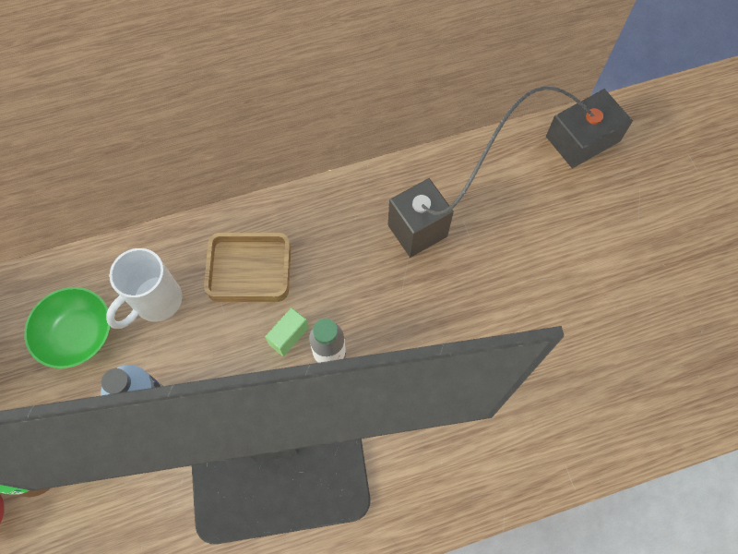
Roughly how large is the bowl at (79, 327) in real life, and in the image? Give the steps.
Real size ≈ 10.9 cm
Edge pixels: (25, 327), (109, 327)
Size in the image = 109 - 25 = 84 px
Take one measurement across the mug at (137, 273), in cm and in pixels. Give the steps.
Real size ≈ 10.1 cm
Edge pixels: (133, 248), (146, 319)
Size in the image = √((146 - 133)² + (319 - 248)²) = 72 px
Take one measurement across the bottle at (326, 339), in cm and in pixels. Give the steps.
Real size ≈ 4.3 cm
Edge pixels: (309, 342), (343, 337)
Size in the image = √((343 - 309)² + (342 - 337)²) = 34 px
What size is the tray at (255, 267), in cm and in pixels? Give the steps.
Real size ≈ 11.8 cm
Edge pixels: (206, 267), (289, 267)
Size in the image = 289 - 206 = 83 px
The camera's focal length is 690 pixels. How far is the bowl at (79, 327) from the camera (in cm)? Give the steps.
Distance from the camera = focal length × real size / size in the image = 690 × 10.9 / 84 = 89.5 cm
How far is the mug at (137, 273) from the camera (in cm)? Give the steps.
Distance from the camera = focal length × real size / size in the image = 690 × 10.1 / 72 = 96.8 cm
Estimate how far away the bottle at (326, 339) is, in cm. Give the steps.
Distance from the camera = focal length × real size / size in the image = 690 × 4.3 / 34 = 87.3 cm
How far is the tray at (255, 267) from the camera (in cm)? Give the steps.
Distance from the camera = focal length × real size / size in the image = 690 × 11.8 / 83 = 98.1 cm
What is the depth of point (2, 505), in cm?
85.0
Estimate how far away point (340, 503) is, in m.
0.87
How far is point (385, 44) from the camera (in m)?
1.27
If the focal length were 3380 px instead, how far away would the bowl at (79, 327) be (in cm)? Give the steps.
Distance from the camera = focal length × real size / size in the image = 3380 × 10.9 / 84 = 438.6 cm
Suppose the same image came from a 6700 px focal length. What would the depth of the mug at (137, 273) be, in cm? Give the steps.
Distance from the camera = focal length × real size / size in the image = 6700 × 10.1 / 72 = 939.9 cm
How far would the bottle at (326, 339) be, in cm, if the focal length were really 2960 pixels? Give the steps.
Distance from the camera = focal length × real size / size in the image = 2960 × 4.3 / 34 = 374.4 cm
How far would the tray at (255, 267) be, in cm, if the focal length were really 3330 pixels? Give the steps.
Distance from the camera = focal length × real size / size in the image = 3330 × 11.8 / 83 = 473.4 cm
